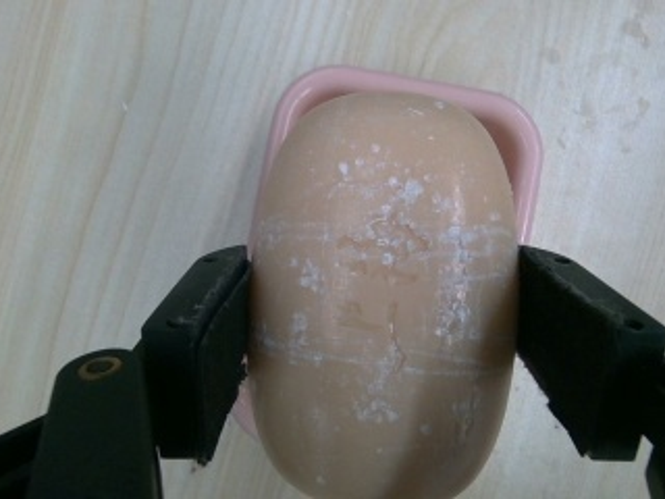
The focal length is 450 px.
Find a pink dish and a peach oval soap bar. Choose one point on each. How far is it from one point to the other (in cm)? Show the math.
Pink dish: pixel (329, 82), depth: about 14.7 cm
Peach oval soap bar: pixel (385, 248), depth: about 7.9 cm
Gap in the image plane: about 5.6 cm
Depth gap = 14.7 - 7.9 = 6.8 cm
Distance = sqrt(gap in the image plane^2 + depth gap^2) = sqrt(5.6^2 + 6.8^2) = 8.8 cm
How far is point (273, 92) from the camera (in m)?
0.172
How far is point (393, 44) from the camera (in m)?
0.170
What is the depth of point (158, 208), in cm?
17.5
